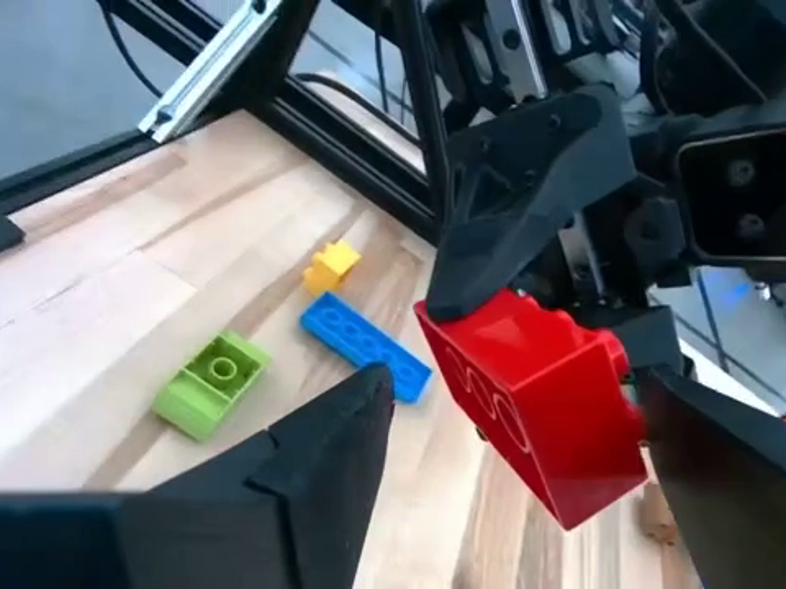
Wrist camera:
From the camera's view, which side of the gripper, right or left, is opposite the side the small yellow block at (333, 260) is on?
right
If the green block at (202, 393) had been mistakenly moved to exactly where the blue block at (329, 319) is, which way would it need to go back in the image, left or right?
left
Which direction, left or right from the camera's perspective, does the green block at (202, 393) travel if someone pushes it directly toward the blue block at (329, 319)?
right
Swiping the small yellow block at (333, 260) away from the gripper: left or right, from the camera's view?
left
